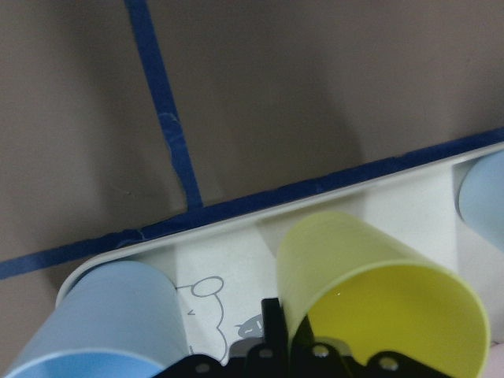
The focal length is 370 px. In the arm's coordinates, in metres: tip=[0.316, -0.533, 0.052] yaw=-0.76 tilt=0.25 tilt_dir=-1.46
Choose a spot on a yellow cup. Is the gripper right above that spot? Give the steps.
Yellow cup: pixel (368, 291)
Spot straight below the gripper: (257, 262)
Gap right in the picture: about 0.056 m
Gap up in the picture: about -0.010 m
Picture right, in the arm's axes = (cos(yaw), sin(yaw)) = (cos(-0.76), sin(-0.76)) = (0.725, -0.689)
Picture up, in the arm's axes = (-sin(yaw), cos(yaw)) = (0.689, 0.725)
Move = gap right * picture right + gap up * picture up = 0.056 * (0.725, -0.689) + (-0.010) * (0.689, 0.725) = (0.034, -0.046) m
Target = tip + move = (0.316, -0.533) + (0.034, -0.046) = (0.350, -0.579) m
Distance to move = sqrt(0.034^2 + (-0.046)^2) = 0.057 m
Lined up (within 0.02 m)? 0.057 >= 0.02, so no
